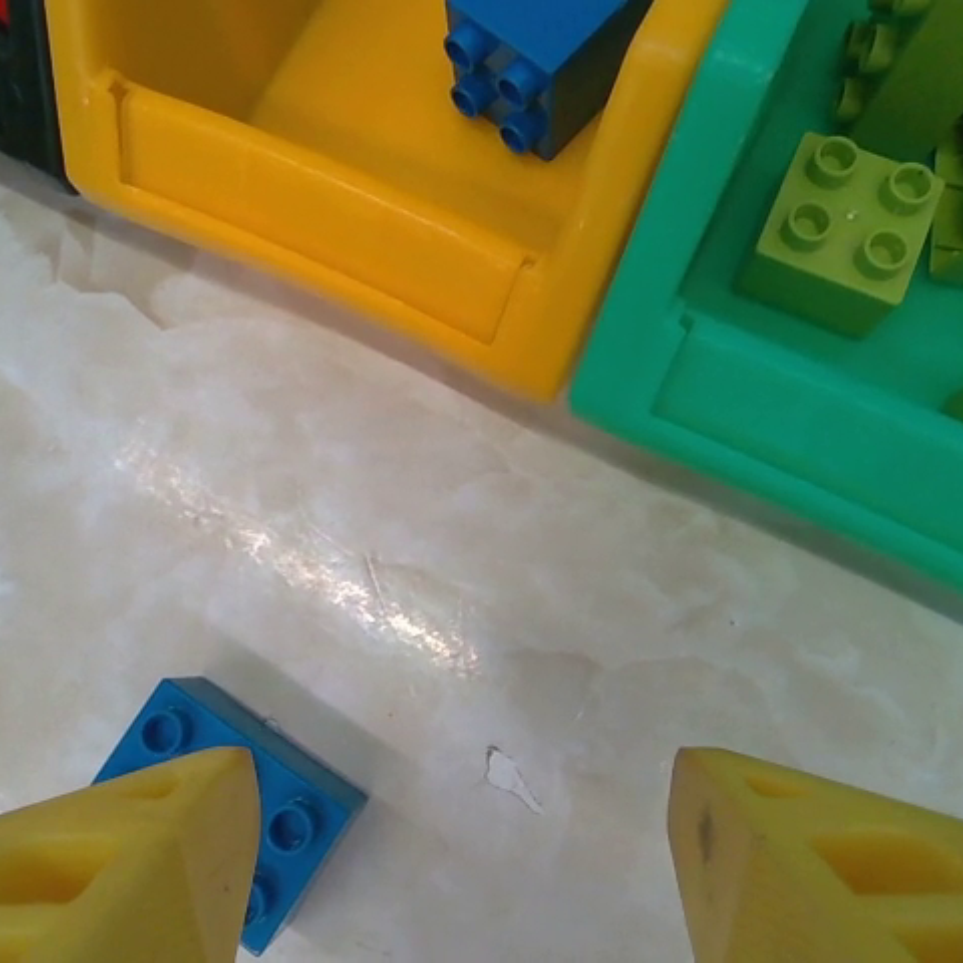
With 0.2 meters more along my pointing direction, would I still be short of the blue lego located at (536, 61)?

No.

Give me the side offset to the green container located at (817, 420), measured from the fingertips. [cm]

It's 6.2 centimeters to the right.

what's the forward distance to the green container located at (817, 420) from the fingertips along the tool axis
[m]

About 0.060 meters along the axis.

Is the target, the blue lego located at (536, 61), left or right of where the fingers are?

Confirmed: right.

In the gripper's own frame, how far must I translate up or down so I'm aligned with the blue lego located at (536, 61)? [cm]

The up/down offset of the blue lego located at (536, 61) from the tool axis, in the end effector's frame, is 8.2 centimeters up.

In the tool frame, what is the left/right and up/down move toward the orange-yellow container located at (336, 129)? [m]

Go 0.032 meters to the left and 0.068 meters up.

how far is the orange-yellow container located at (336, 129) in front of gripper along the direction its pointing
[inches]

6.1 inches in the pointing direction.

